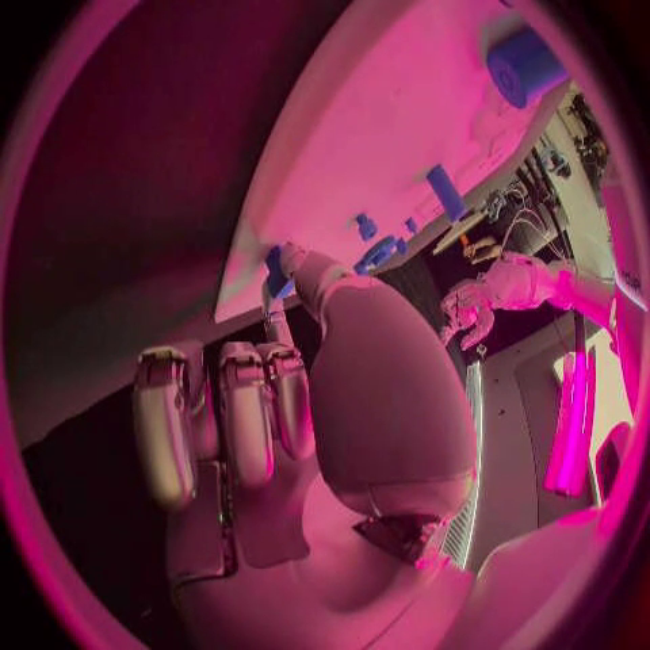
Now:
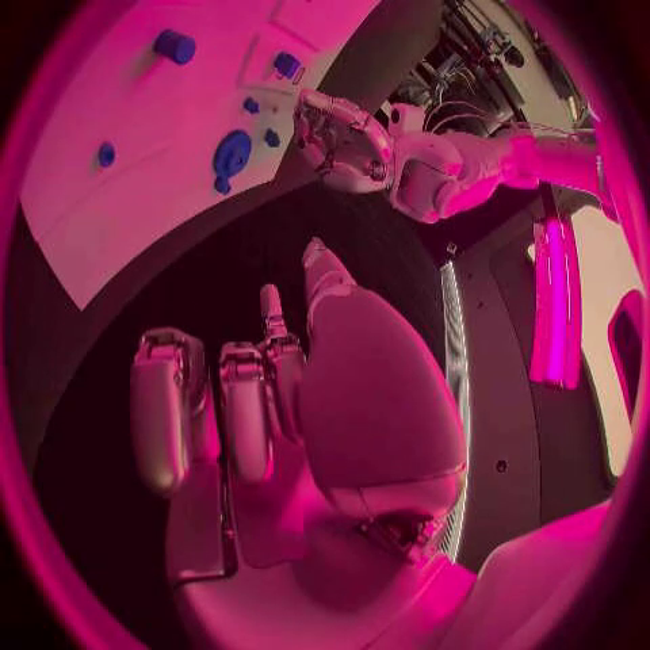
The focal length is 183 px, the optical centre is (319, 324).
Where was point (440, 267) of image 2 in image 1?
[467, 366]
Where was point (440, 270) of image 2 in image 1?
[467, 368]
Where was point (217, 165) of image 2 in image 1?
[370, 257]
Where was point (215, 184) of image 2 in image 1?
[357, 267]
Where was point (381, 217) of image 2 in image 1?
[423, 306]
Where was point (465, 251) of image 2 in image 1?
[493, 355]
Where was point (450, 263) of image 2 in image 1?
[477, 364]
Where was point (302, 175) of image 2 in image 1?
[388, 265]
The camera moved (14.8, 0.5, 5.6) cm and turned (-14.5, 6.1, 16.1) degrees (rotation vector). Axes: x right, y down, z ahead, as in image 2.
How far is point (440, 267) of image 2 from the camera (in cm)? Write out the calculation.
Same point in image 1: (467, 366)
Lens distortion: too large to triangulate
Depth by eye: about 234.6 cm
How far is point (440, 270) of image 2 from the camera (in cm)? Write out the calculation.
Same point in image 1: (467, 368)
Lens distortion: too large to triangulate
Depth by eye: about 231.2 cm
